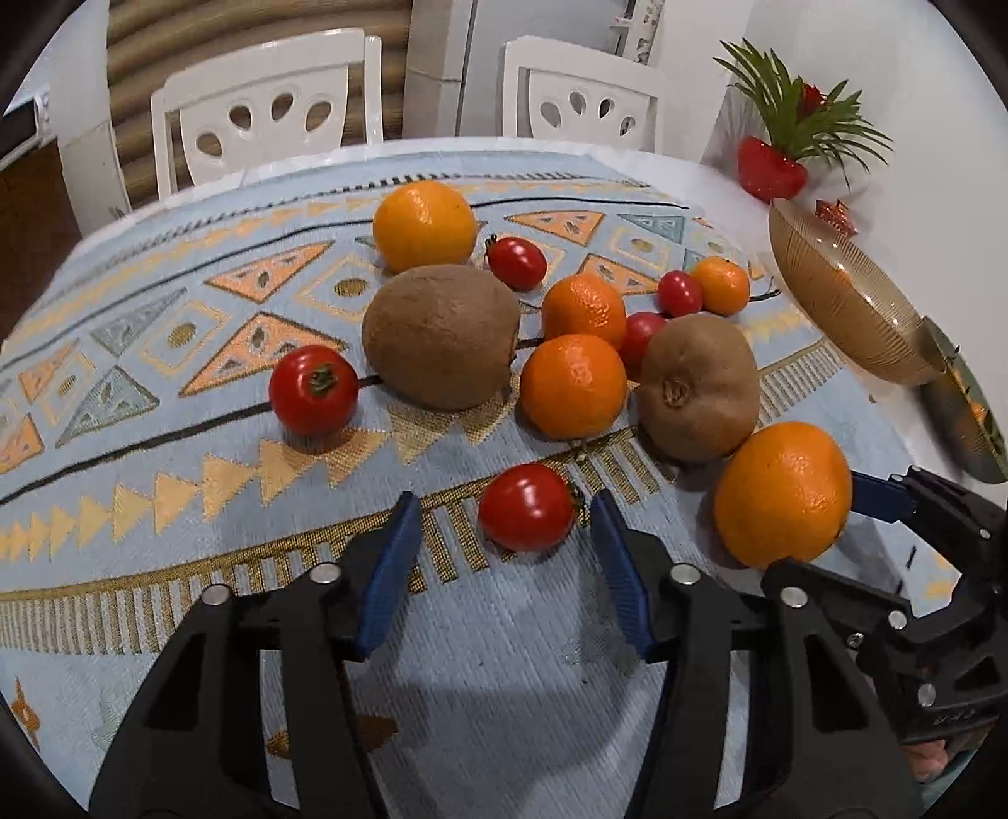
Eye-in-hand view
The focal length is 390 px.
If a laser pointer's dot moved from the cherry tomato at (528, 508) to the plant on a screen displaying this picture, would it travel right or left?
right
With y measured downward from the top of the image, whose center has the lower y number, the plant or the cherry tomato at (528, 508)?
the plant
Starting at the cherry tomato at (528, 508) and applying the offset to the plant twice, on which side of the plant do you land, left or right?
right
